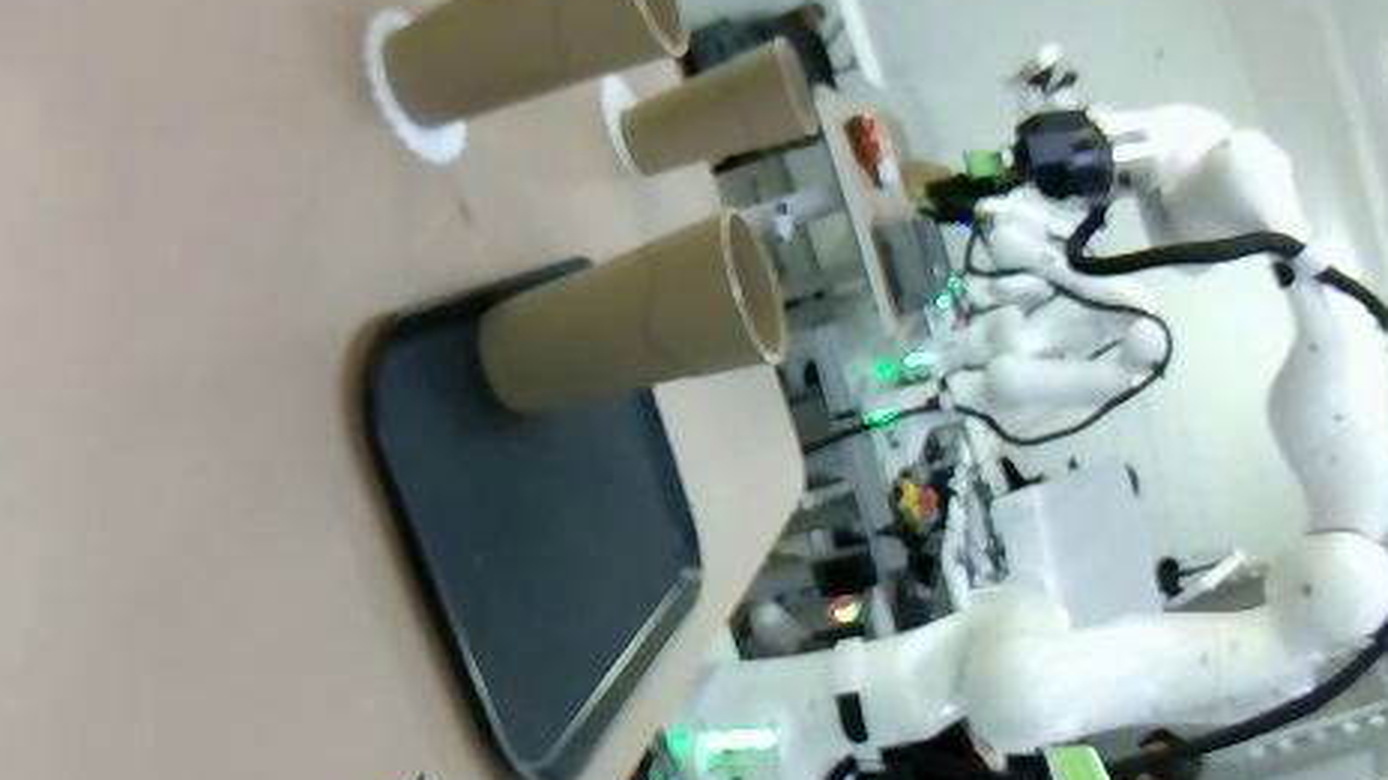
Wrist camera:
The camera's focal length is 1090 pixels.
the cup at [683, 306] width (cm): 7.1
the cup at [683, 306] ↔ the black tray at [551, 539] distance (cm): 17.0
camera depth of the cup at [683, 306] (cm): 55.7
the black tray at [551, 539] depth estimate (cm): 63.7
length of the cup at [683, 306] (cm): 17.2
